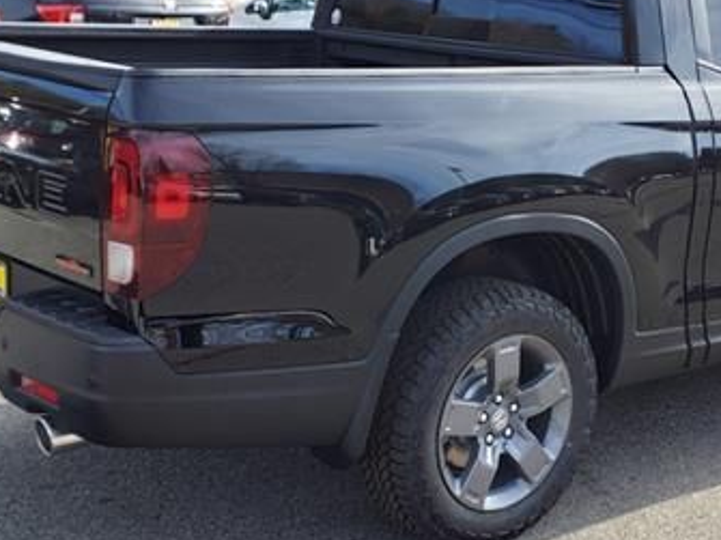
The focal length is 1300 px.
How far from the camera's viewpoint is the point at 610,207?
3.69 m

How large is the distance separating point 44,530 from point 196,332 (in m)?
1.18

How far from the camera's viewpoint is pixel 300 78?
315 cm

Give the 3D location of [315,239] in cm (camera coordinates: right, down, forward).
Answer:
(-11, -7, 317)

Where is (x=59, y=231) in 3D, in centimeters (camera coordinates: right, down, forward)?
(-73, -10, 324)

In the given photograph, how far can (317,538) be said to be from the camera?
3.88 m

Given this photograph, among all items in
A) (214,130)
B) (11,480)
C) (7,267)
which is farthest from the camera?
(11,480)

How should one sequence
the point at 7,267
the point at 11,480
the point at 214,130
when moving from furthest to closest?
1. the point at 11,480
2. the point at 7,267
3. the point at 214,130

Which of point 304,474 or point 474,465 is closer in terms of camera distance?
point 474,465

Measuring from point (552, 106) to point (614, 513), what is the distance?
132 cm

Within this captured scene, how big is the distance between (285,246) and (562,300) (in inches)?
46.0

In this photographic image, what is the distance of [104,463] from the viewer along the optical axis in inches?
175

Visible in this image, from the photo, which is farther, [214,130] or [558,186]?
[558,186]

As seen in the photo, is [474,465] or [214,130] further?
[474,465]

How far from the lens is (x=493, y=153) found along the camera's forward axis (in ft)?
11.2

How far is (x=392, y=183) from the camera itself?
10.7 ft

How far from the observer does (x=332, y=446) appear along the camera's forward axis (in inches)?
136

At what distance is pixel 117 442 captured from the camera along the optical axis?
3.14 metres

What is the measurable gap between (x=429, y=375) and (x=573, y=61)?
3.96ft

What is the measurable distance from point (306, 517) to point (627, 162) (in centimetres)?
145

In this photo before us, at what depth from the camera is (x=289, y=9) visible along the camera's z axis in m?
12.9

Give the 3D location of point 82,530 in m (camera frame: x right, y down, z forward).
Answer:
(-0.81, 0.77, 3.95)

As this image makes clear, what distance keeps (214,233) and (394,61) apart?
1.90 m
